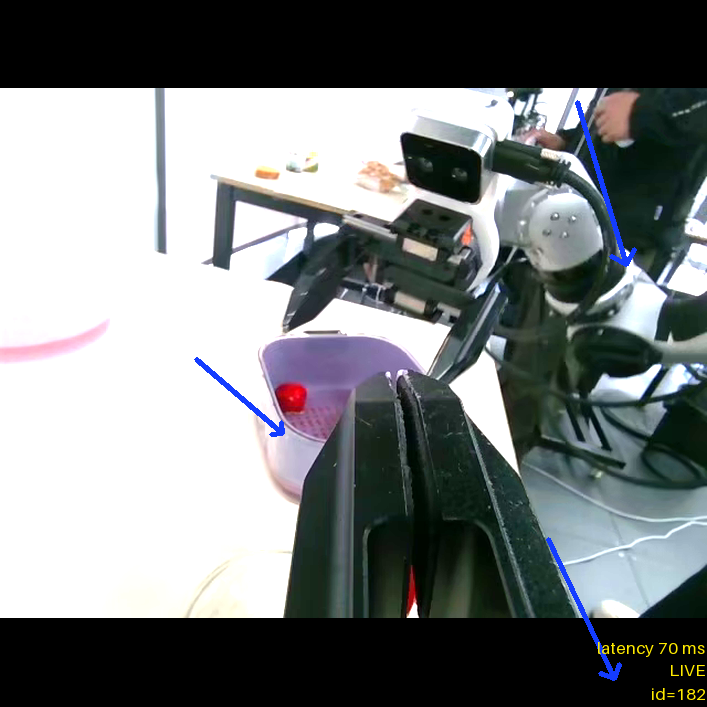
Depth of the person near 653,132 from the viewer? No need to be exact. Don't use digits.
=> Nine hundred twelve millimetres
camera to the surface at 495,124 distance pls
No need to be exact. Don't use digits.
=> One hundred ninety-one millimetres
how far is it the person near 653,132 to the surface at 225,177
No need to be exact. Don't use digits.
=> One thousand four millimetres
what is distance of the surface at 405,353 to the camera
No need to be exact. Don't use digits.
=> Four hundred one millimetres
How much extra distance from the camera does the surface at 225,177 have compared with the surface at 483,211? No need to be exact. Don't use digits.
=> Nine hundred one millimetres
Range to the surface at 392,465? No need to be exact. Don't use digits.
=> Sixty-three millimetres
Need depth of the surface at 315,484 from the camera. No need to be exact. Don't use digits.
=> Sixty-five millimetres
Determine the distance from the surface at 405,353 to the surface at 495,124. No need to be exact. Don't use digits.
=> Two hundred thirty-five millimetres
